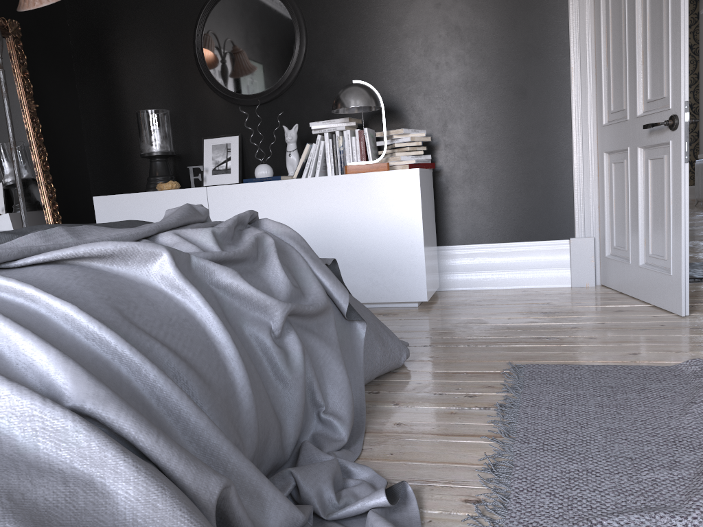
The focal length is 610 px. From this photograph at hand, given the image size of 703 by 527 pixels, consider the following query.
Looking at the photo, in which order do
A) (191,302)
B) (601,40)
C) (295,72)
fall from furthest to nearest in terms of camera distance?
1. (295,72)
2. (601,40)
3. (191,302)

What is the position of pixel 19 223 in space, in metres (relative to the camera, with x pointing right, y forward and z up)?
(-2.32, 4.26, 0.37)

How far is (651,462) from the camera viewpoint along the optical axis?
161 cm

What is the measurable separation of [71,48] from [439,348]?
13.5 feet

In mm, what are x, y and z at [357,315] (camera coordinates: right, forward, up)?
(22, 2255, -149)

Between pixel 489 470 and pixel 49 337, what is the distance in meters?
1.14

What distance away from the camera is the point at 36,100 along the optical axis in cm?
465

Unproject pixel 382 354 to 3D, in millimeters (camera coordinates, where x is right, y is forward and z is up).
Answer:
(126, 2453, -318)

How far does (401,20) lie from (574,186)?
167 cm

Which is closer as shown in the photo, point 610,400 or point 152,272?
point 152,272

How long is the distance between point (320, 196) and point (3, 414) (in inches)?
123

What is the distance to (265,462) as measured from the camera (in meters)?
1.58

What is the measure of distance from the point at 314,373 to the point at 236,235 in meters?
0.64

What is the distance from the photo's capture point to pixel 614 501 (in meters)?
1.44

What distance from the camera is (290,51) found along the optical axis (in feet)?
14.8

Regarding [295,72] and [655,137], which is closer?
[655,137]

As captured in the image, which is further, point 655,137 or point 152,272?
point 655,137

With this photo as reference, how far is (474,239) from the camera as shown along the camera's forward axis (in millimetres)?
4377

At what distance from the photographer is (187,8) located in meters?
4.70

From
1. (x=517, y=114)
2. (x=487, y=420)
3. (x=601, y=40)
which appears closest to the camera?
(x=487, y=420)

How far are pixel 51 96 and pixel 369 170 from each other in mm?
2738

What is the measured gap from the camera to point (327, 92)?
14.8 ft

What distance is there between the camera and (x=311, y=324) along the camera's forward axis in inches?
78.9
